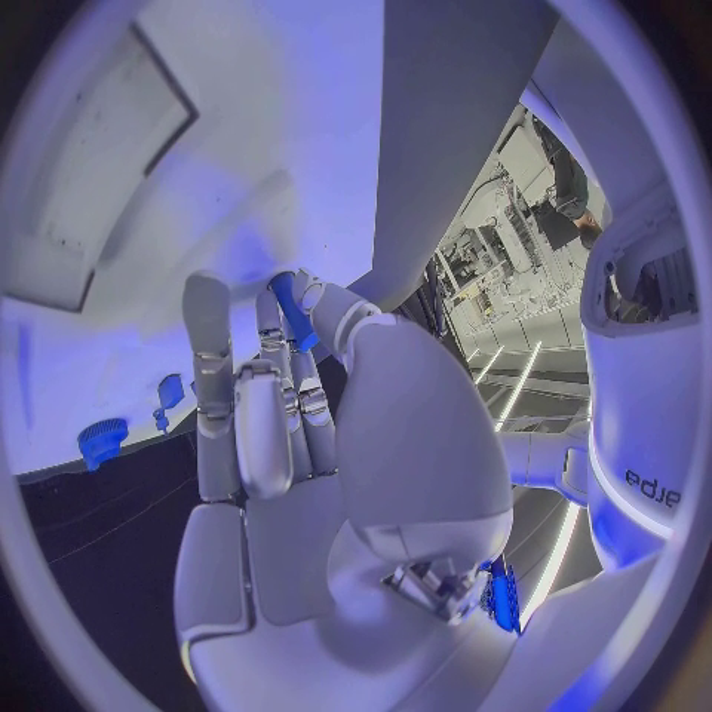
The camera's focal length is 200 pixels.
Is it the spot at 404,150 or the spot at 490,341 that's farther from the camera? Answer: spot at 490,341
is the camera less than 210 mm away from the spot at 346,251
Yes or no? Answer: yes
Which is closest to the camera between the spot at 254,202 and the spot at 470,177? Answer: spot at 254,202
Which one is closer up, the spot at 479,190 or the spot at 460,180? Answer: spot at 460,180
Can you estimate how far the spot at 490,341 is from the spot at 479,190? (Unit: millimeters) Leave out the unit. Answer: 3172
